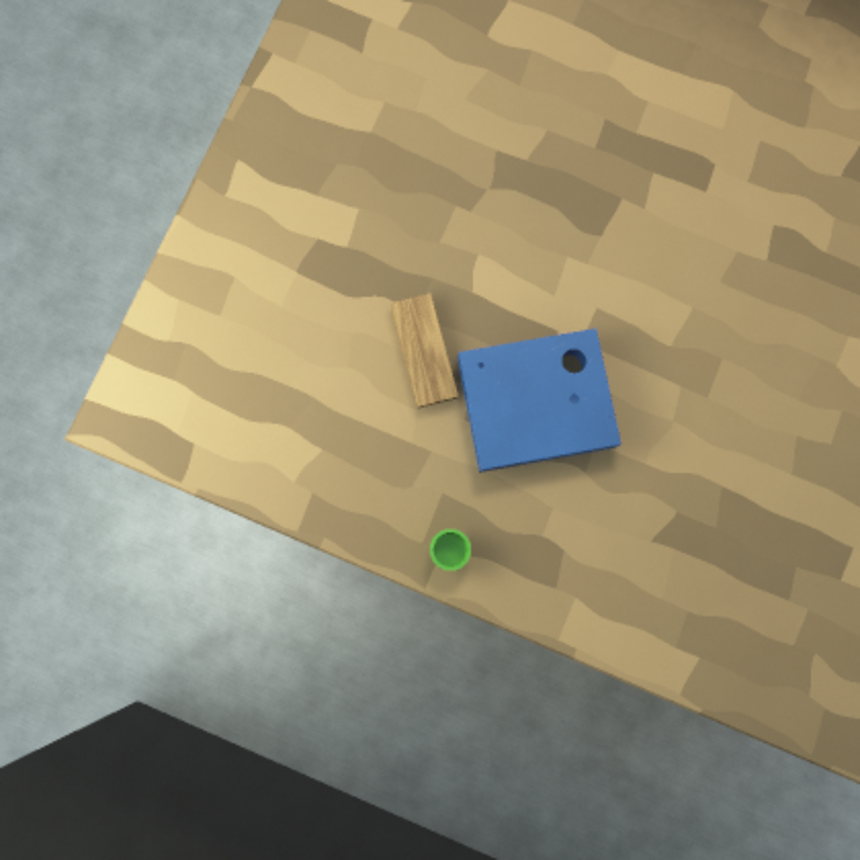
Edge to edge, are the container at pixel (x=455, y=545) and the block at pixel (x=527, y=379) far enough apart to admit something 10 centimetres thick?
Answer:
no
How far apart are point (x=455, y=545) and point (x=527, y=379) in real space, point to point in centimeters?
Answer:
about 14 centimetres
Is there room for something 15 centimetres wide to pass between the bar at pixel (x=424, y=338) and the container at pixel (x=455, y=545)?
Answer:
no
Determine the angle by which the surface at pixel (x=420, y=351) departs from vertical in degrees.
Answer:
about 90 degrees
